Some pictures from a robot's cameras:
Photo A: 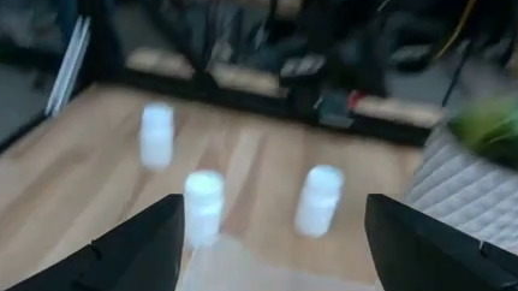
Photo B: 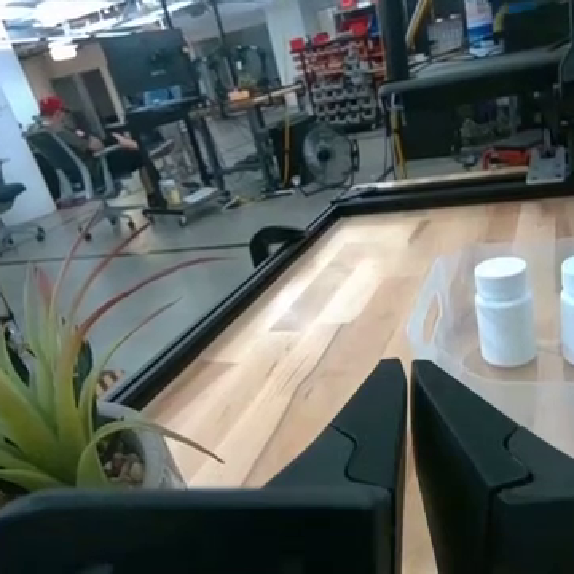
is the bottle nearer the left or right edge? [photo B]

Right.

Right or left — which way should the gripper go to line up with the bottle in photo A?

Left.

